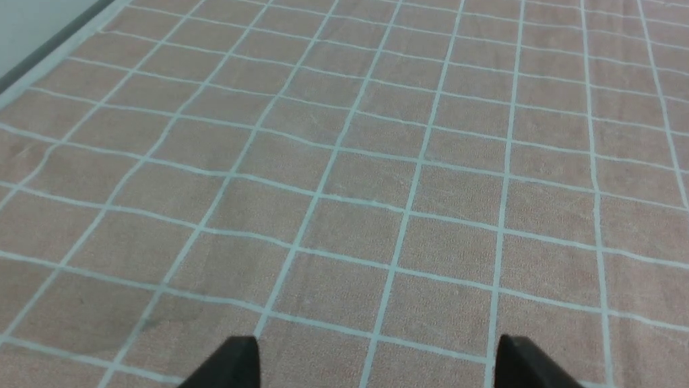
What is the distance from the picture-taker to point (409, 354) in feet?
0.764

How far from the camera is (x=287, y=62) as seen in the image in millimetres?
387

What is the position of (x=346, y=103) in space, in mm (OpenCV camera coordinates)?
(1, -53, 358)

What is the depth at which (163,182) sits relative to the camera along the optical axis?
11.75 inches

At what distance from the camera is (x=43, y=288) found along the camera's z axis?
0.809 feet

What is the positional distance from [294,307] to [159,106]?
0.159 m

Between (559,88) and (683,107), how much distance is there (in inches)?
3.01

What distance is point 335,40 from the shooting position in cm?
41.1

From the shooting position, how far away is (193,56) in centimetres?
38.5

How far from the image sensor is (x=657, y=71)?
1.342 feet

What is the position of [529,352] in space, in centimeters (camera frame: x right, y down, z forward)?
(3.2, 2.8, 10.5)

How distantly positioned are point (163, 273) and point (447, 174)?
149mm

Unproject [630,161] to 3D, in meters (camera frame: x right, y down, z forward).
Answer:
(0.157, -0.018, 0.333)

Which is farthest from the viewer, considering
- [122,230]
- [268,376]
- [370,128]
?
[370,128]

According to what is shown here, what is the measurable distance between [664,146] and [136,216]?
0.942 feet

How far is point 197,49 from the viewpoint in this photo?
39.0 centimetres

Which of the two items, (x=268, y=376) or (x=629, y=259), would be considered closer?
(x=268, y=376)

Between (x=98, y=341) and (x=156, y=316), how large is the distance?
0.022 meters

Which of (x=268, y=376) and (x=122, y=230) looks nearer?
(x=268, y=376)

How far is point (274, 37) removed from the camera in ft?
1.340

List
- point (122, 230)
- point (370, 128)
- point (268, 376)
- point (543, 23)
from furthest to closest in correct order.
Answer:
point (543, 23)
point (370, 128)
point (122, 230)
point (268, 376)

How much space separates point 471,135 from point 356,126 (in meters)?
0.064
